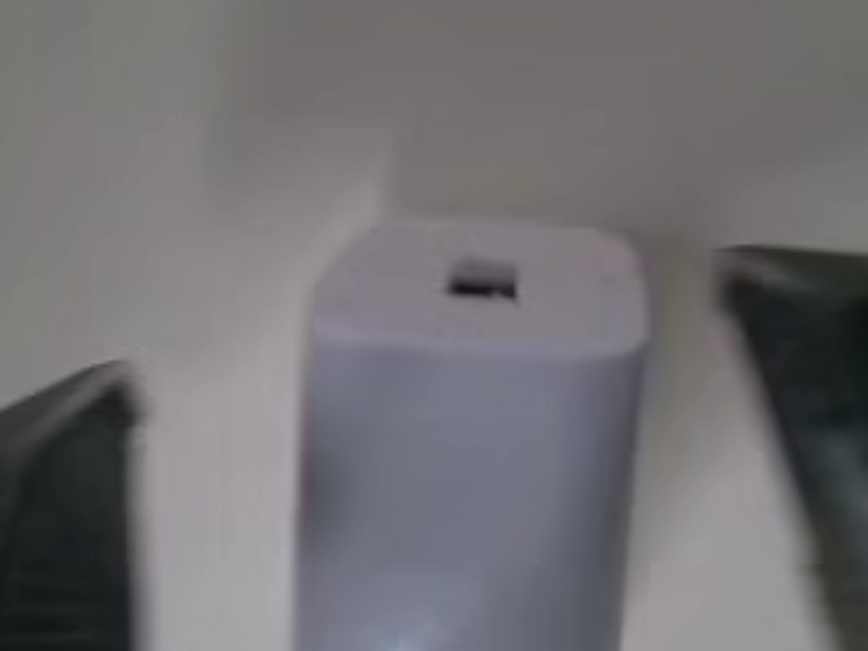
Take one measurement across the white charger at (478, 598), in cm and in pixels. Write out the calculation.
Physical size ≈ 2.3 cm
Endpoints: (295, 582), (622, 611)
Size in pixels = √((622 − 295)² + (611 − 582)²) = 328 px
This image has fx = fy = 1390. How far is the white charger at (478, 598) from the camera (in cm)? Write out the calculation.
Distance = focal length × physical size ÷ size in pixels = 1390 × 2.3 ÷ 328 = 9.7 cm
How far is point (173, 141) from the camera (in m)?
0.120
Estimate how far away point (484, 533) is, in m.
0.095
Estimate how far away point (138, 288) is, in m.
0.125
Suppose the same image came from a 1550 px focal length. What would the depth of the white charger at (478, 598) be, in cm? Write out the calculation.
Distance = focal length × physical size ÷ size in pixels = 1550 × 2.3 ÷ 328 = 10.9 cm
